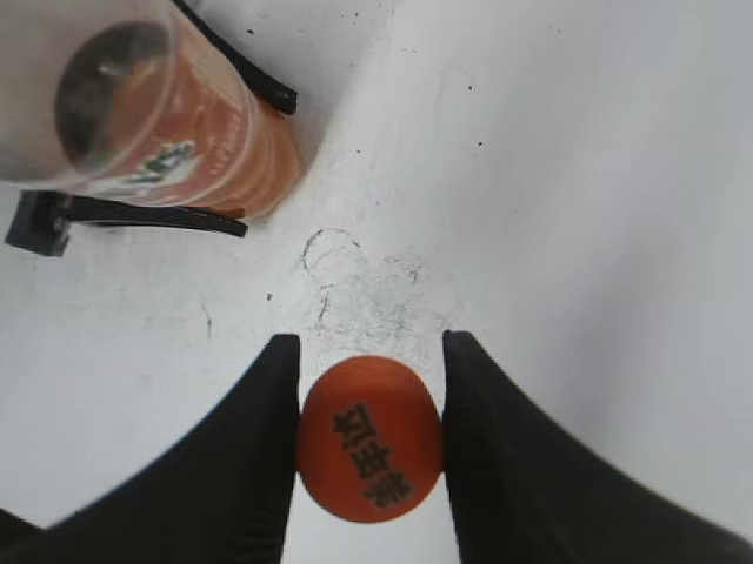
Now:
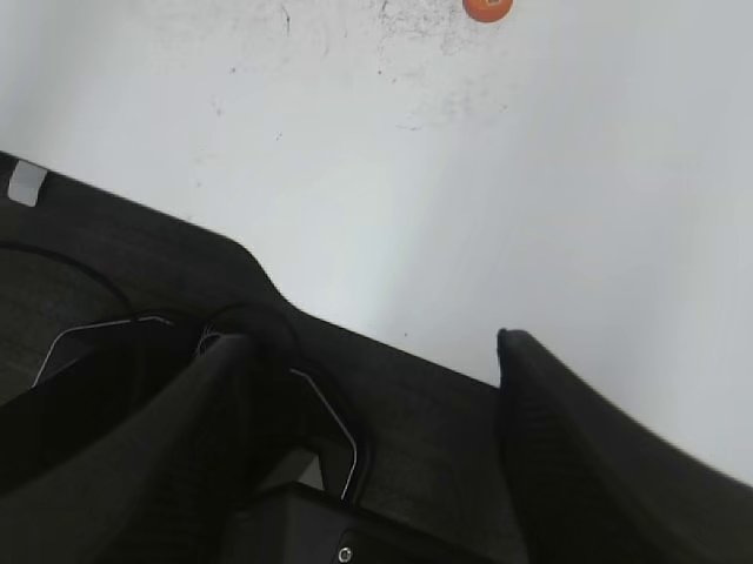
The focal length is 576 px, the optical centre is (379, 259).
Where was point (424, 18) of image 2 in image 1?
[366, 333]
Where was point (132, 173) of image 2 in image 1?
[38, 488]
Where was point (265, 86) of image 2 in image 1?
[181, 401]
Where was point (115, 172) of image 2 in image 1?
[21, 485]
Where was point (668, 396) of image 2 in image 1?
out of view
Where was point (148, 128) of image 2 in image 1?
[53, 440]
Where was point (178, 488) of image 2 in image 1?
on the gripper
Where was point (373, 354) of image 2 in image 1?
hidden
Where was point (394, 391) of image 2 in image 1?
hidden
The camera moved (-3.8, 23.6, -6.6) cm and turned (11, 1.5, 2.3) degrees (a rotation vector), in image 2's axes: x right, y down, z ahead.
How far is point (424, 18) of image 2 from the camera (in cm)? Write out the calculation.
Same point in image 1: (366, 333)
Lens distortion: small
Without the rotation = (366, 333) rotated by (-11, -1.5, -2.3) degrees = (355, 451)
Disparity in y = 451 - 18 = 433 px
Pixels from centre = 451 - 259 = 192 px
Depth = (focal length × move down - pixels from centre × move ahead) / disparity = (576 × 23.6 - 192 × (-6.6)) / 433 = (13593.6 - (-1267.2)) / 433 = 14860.8 / 433 = 34.3 cm
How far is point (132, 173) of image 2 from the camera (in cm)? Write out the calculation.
Same point in image 1: (38, 488)
Lens distortion: small
Without the rotation = (38, 488) rotated by (-11, -1.5, -2.3) degrees = (-8, 650)
Disparity in y = 650 - 173 = 477 px
Pixels from centre = 650 - 259 = 391 px
Depth = (focal length × move down - pixels from centre × move ahead) / disparity = (576 × 23.6 - 391 × (-6.6)) / 477 = (13593.6 - (-2580.6)) / 477 = 16174.2 / 477 = 33.9 cm
